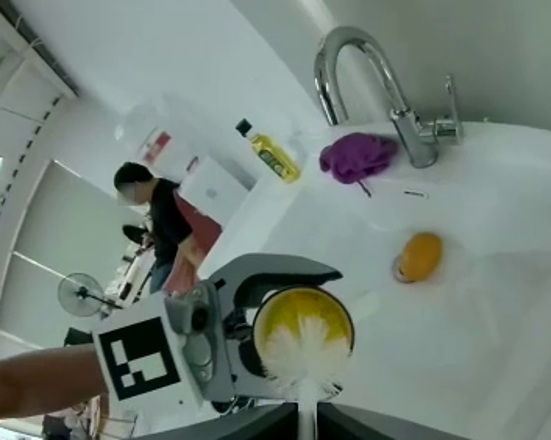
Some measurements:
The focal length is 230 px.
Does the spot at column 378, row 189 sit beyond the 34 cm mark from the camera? Yes.
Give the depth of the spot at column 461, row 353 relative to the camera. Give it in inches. About 10.1 in.
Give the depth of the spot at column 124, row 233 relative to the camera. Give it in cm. About 399.5 cm.
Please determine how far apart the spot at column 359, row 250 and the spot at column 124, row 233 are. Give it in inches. About 177.5 in.
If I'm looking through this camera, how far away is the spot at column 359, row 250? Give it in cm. About 51.3 cm.
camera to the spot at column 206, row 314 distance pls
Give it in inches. About 7.1 in.
